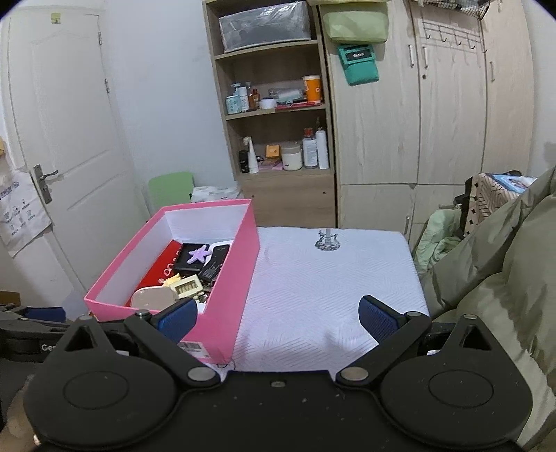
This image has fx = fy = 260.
the spot at pixel x=362, y=73 observed depth: 84.1 cm
straight-line distance the spot at pixel x=259, y=369 to the spot at pixel x=79, y=261: 132.1 cm
range to the spot at pixel x=259, y=369: 30.3 cm
the spot at pixel x=79, y=261 z-depth: 110.6 cm
the spot at pixel x=484, y=119 depth: 84.1 cm
lens-to-spot at pixel x=392, y=297 distance: 37.3 cm
the spot at pixel x=413, y=168 observed depth: 105.0 cm
camera range to the spot at pixel x=285, y=191: 124.2 cm
